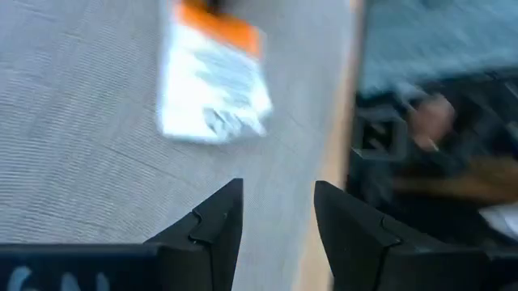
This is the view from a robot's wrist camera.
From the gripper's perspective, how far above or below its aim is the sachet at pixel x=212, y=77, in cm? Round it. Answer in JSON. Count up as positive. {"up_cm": 4}
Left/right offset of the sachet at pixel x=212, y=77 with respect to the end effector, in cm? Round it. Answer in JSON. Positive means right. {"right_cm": -4}
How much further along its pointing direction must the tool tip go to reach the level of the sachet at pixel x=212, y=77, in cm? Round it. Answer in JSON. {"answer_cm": 6}
